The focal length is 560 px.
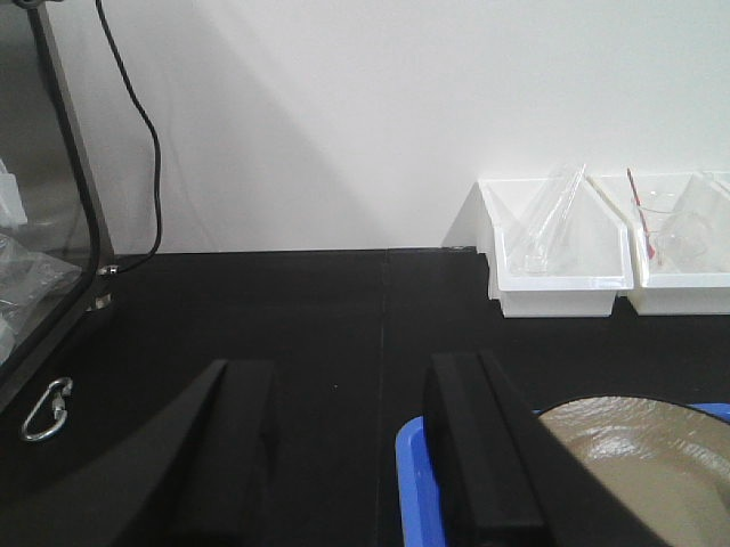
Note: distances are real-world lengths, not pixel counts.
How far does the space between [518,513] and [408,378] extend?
56.6 cm

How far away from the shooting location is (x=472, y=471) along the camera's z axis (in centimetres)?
8.1

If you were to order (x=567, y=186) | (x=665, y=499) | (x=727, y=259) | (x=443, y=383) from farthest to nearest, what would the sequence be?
(x=567, y=186)
(x=727, y=259)
(x=665, y=499)
(x=443, y=383)

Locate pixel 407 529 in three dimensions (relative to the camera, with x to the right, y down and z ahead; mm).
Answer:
(43, 214, 431)

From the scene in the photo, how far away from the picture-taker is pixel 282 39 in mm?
783

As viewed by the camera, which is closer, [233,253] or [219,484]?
[219,484]

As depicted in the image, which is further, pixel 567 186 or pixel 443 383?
pixel 567 186

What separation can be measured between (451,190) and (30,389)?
2.023 ft

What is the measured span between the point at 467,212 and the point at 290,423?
0.459 m

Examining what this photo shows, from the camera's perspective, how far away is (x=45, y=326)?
0.649 m

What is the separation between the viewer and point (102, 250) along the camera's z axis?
78.6cm

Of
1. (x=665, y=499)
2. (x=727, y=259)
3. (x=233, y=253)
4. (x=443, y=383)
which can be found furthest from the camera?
(x=233, y=253)

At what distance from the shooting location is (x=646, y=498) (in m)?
0.447

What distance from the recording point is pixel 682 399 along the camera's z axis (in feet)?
1.889

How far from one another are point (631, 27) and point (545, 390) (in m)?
0.496

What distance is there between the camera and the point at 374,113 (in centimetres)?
82.2

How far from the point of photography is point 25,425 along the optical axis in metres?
0.589

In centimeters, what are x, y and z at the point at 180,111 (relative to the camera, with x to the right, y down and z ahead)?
(-25.2, -20.4, 83.6)

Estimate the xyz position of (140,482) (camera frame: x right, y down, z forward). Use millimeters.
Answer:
(-27, 30, 72)

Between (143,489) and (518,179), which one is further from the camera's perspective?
(518,179)

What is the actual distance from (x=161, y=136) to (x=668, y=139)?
744mm

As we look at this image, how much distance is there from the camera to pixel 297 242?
0.927m

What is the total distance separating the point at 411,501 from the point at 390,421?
0.123m
